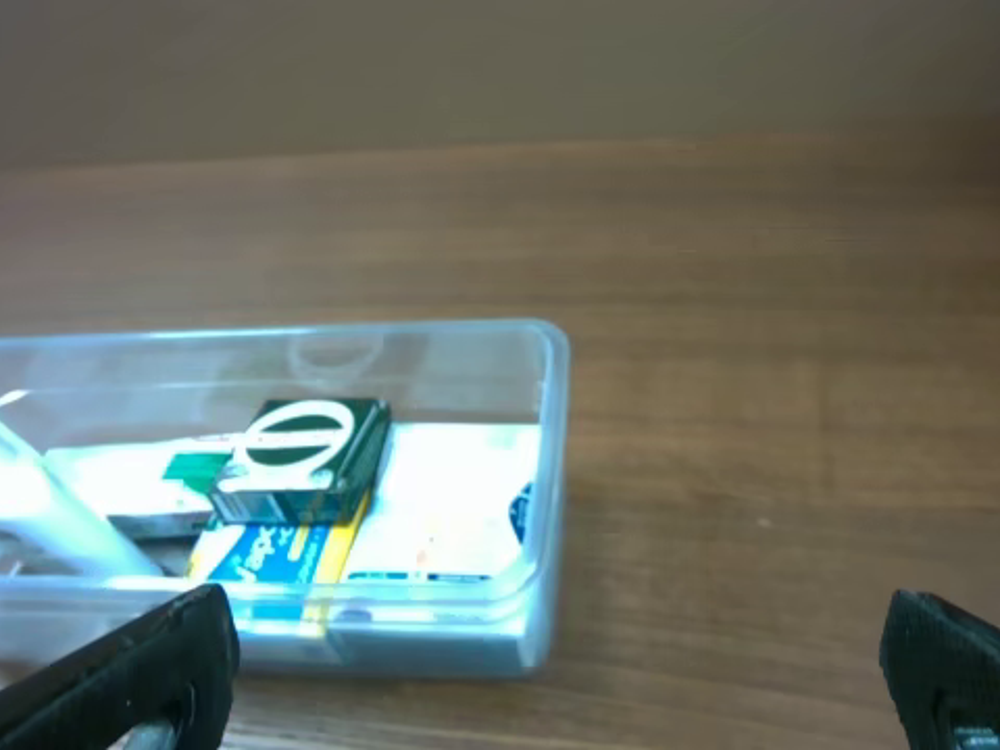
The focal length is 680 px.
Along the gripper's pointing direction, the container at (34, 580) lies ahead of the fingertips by 12cm.
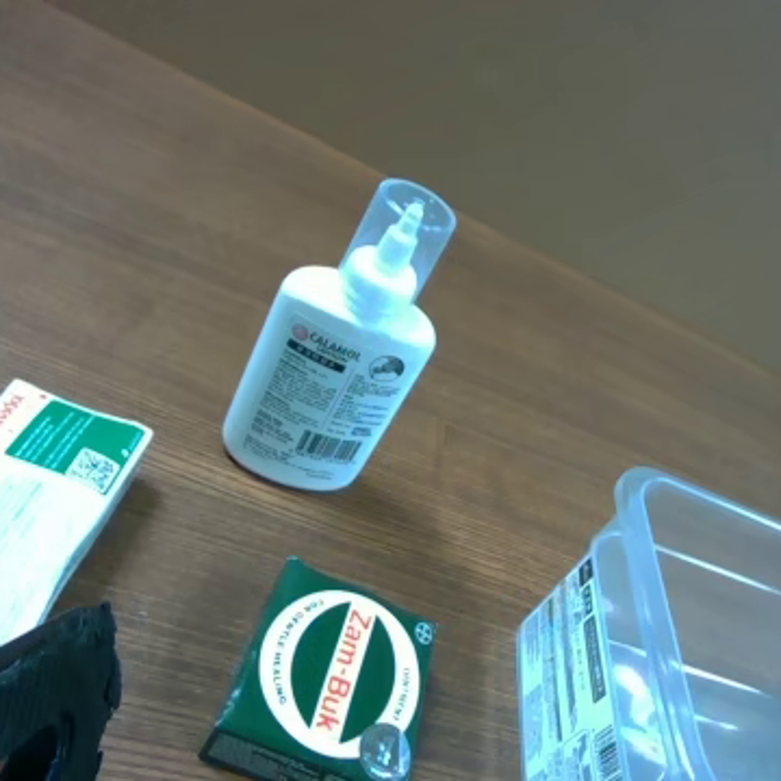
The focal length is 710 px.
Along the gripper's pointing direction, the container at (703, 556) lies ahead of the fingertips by 16cm.
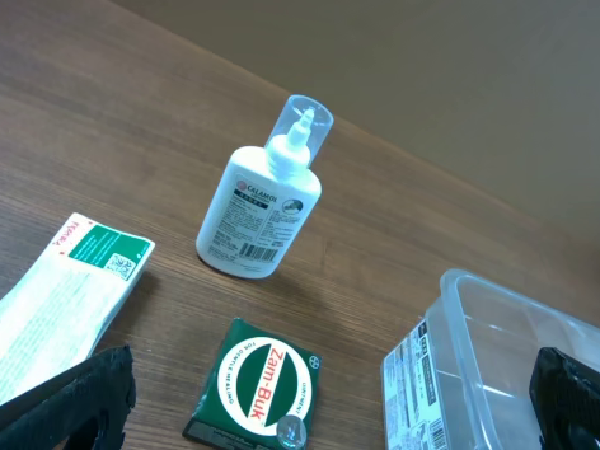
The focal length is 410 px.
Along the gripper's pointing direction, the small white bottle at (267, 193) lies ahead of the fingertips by 17cm.
